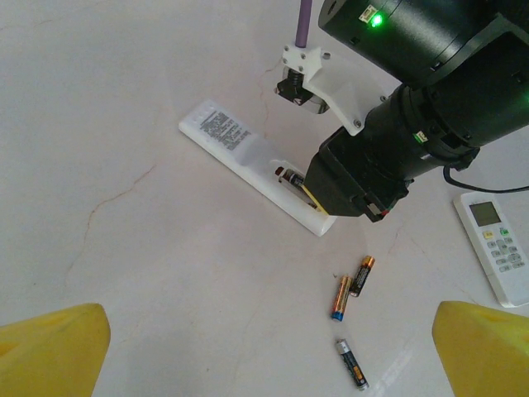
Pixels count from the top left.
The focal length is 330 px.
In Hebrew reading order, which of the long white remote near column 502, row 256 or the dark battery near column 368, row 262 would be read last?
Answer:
the dark battery
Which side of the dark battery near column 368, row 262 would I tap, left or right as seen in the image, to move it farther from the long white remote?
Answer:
right
